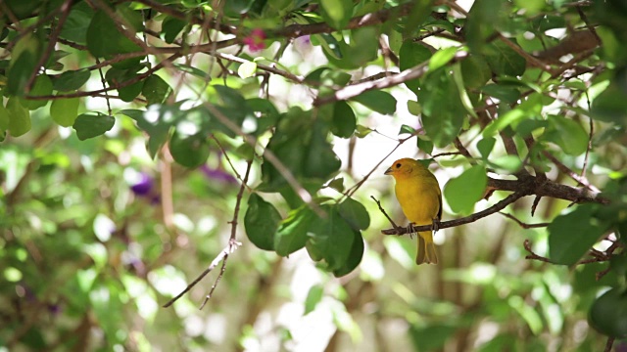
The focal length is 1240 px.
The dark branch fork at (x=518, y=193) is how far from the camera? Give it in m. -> Roughly 1.65 m
